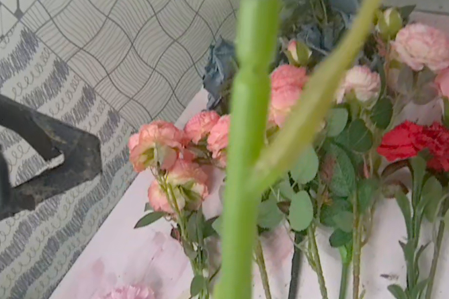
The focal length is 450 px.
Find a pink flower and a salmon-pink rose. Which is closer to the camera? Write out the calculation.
Pink flower: at (419, 48), depth ~ 43.9 cm
Salmon-pink rose: at (155, 146), depth ~ 56.0 cm
Depths: 43.9 < 56.0
Closer: pink flower
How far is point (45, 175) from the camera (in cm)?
18.4
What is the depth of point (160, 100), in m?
0.756
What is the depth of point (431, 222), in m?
0.408
